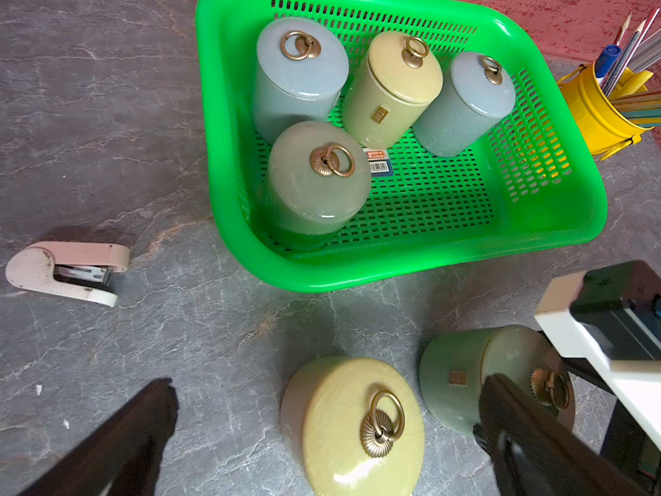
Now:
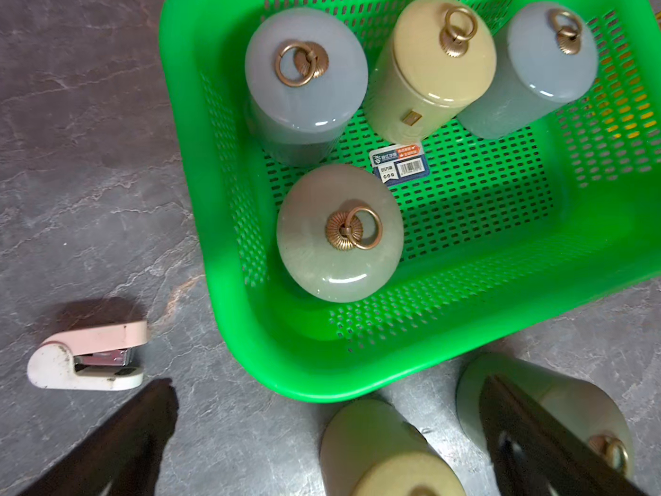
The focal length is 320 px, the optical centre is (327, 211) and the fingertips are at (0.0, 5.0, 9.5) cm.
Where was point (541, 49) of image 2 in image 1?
[475, 78]
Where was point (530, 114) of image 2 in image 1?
[471, 134]
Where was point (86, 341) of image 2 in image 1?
[70, 252]
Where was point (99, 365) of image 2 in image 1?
[78, 278]
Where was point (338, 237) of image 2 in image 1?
[319, 165]
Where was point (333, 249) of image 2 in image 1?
[314, 174]
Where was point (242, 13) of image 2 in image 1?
[257, 19]
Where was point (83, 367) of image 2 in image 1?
[61, 278]
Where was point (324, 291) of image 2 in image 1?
[303, 207]
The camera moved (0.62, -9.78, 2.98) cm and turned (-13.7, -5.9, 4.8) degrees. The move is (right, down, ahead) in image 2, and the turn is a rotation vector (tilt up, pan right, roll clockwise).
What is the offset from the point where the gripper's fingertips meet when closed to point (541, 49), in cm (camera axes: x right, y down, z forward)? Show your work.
Same point in image 1: (475, 78)
Lens distortion: small
With the camera's turn undone = (475, 78) rotated by (13.7, 5.9, -4.8) degrees = (527, -53)
Disparity in y = -53 - 49 = -102 px
Pixels from centre = -53 - 211 = -264 px
Depth = (focal length * move down - pixels from centre * move ahead) / disparity = (320 * (-9.78) - (-264) * 2.98) / (-102) = (-3129.6 - (-786.72)) / (-102) = -2342.88 / (-102) = 23.0 cm
Right of the camera ≈ 15.5 cm
Down from the camera ≈ -10.9 cm
From the fingertips = (right, down, depth) - fingertips = (15.5, -10.9, 23.0) - (0.0, 5.0, 9.5) = (15.5, -15.9, 13.5) cm
Between the fingers? no
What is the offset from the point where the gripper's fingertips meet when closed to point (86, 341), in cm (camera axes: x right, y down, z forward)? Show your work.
Same point in image 1: (70, 252)
Lens distortion: small
With the camera's turn undone = (70, 252) rotated by (13.7, 5.9, -4.8) degrees = (123, 193)
Disparity in y = 193 - 341 = -148 px
Pixels from centre = 193 - 211 = -18 px
Depth = (focal length * move down - pixels from centre * move ahead) / disparity = (320 * (-9.78) - (-18) * 2.98) / (-148) = (-3129.6 - (-53.64)) / (-148) = -3075.96 / (-148) = 20.8 cm
Right of the camera ≈ -15.7 cm
Down from the camera ≈ 7.9 cm
From the fingertips = (right, down, depth) - fingertips = (-15.7, 7.9, 20.8) - (0.0, 5.0, 9.5) = (-15.7, 2.9, 11.3) cm
Between the fingers? no
